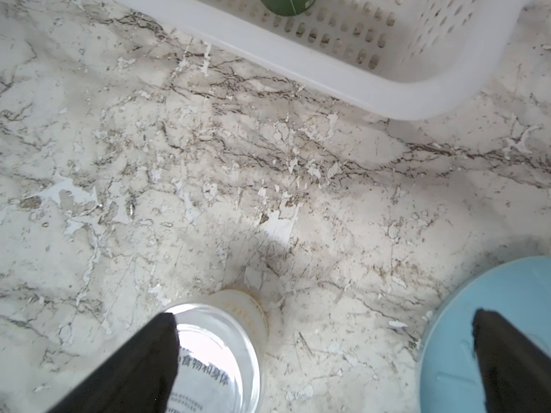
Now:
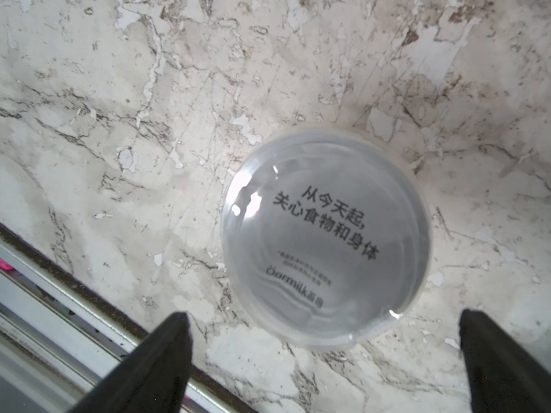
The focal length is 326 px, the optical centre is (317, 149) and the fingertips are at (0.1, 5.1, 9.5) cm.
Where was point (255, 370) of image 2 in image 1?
out of view
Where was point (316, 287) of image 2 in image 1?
out of view
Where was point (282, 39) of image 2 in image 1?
[183, 229]
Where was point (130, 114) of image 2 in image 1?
[72, 296]
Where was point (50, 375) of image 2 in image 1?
out of view
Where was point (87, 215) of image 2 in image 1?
[27, 391]
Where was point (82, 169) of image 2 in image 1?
[27, 348]
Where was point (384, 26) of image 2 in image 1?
[247, 213]
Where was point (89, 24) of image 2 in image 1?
[44, 234]
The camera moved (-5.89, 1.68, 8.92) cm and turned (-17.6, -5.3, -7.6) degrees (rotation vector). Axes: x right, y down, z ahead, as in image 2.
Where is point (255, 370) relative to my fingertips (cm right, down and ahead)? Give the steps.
Same point in image 1: out of view, so can't triangulate
Depth by eye ≈ 19.5 cm
Right of the camera ≈ -3.7 cm
Down from the camera ≈ 12.4 cm
From the fingertips = (right, down, depth) - fingertips = (-3.7, 12.4, 19.5) - (0.1, 5.1, 9.5) = (-3.8, 7.3, 10.0) cm
Would the fingertips close on that exact spot? no
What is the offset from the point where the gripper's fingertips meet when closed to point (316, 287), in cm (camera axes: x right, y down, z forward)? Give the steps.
Same point in image 1: out of view, so can't triangulate
Depth by eye ≈ 9.6 cm
Right of the camera ≈ 0.0 cm
Down from the camera ≈ 3.8 cm
From the fingertips = (right, down, depth) - fingertips = (0.0, 3.8, 9.6) - (0.1, 5.1, 9.5) = (-0.1, -1.3, 0.1) cm
Would the fingertips close on that exact spot? maybe
